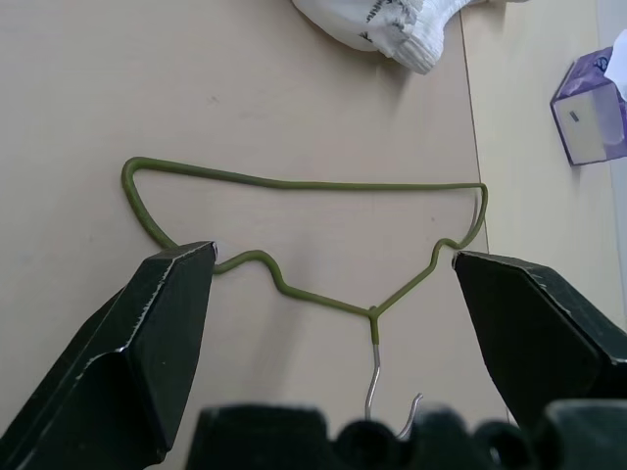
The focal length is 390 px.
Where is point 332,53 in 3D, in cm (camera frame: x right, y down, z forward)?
(1.3, -10.5, 22.2)

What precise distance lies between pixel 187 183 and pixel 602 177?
23.12 inches

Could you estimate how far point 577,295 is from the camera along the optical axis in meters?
0.069

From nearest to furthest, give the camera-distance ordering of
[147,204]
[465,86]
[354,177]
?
[147,204], [354,177], [465,86]

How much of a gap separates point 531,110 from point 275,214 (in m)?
0.350

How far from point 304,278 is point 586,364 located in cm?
14.3

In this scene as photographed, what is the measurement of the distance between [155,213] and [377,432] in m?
0.124

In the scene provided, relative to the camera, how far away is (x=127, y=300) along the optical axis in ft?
0.215

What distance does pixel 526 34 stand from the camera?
15.93 inches

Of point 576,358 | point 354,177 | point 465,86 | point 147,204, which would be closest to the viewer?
point 576,358

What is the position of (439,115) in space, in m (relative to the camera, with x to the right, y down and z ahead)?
(0.097, -0.090, 0.290)

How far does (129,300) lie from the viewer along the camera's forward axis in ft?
0.215

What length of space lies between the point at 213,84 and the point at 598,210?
0.548 m

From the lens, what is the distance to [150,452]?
68 millimetres

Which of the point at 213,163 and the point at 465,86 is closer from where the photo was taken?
the point at 213,163

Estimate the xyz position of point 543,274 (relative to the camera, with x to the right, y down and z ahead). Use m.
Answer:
(0.045, 0.007, 0.073)

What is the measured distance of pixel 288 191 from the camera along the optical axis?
7.68 inches

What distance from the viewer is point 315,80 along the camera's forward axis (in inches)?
8.33

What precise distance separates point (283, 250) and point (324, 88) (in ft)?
0.313

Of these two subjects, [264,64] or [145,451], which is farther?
[264,64]

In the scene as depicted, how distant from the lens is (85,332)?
6.1 centimetres

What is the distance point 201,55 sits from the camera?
0.167 m

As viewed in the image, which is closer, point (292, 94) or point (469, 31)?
point (292, 94)
